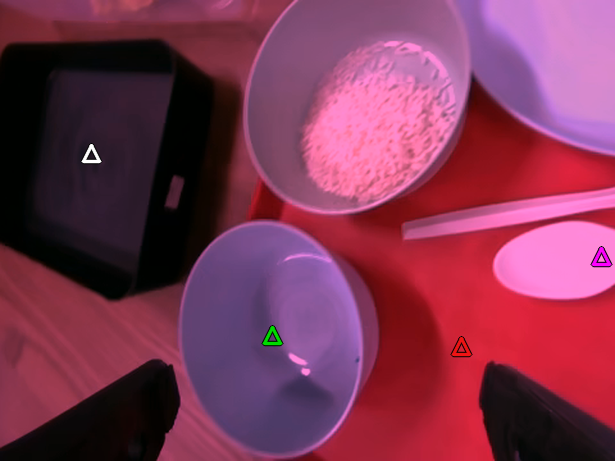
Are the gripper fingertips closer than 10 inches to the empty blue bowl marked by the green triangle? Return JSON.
{"value": true}

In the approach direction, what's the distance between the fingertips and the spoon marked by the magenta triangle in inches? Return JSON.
{"value_in": 3.2}

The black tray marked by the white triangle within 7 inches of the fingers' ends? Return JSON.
{"value": false}

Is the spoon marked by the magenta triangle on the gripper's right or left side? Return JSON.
{"value": "right"}

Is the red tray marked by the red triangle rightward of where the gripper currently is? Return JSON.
{"value": true}

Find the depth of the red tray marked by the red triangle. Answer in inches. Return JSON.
{"value_in": 8.2}

